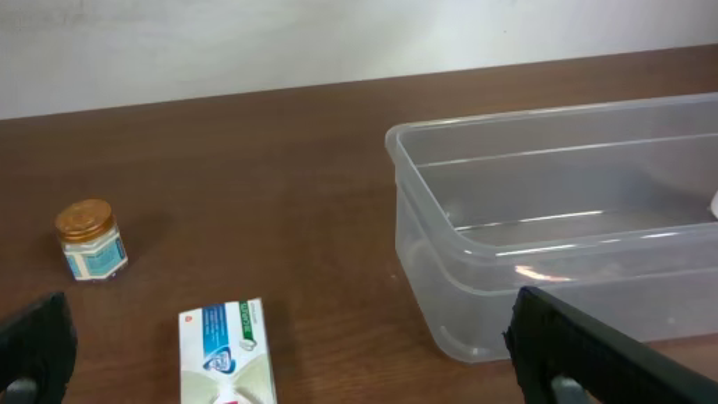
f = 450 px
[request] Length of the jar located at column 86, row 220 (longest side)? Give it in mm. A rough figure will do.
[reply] 60 millimeters.
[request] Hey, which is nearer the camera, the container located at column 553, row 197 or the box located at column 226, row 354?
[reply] The box.
